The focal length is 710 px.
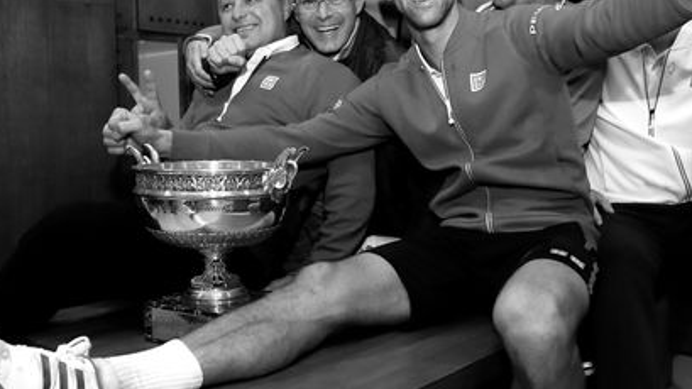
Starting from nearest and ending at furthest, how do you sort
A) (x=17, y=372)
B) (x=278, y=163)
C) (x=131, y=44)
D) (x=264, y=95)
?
(x=17, y=372) → (x=278, y=163) → (x=264, y=95) → (x=131, y=44)

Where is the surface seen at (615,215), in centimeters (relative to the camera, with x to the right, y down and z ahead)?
(71, 6, 183)

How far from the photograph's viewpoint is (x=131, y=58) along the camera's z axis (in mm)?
3586

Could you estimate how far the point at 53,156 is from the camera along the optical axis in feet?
7.44

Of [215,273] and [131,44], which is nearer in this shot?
[215,273]

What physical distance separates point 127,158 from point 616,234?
4.75 feet

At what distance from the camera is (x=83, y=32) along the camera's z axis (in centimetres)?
232

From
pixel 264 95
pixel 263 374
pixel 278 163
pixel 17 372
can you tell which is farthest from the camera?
pixel 264 95

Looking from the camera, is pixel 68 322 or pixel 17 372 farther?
pixel 68 322

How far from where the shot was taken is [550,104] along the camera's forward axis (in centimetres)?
157

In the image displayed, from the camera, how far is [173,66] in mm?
3965

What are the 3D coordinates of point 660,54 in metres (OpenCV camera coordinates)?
(0.85, -0.38, 1.86)

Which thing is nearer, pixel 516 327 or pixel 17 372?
pixel 17 372

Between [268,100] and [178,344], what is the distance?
886mm

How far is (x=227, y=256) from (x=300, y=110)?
44 cm

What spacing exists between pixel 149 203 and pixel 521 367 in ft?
2.72

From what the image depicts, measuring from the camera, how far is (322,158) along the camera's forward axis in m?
1.80

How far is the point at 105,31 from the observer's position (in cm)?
237

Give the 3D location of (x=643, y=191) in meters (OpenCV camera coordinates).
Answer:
(0.80, -0.01, 1.87)

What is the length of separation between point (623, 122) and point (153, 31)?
254 cm

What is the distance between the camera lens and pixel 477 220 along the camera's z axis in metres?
1.63

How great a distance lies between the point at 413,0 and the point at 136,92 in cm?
72

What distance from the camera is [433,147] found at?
1.68 m
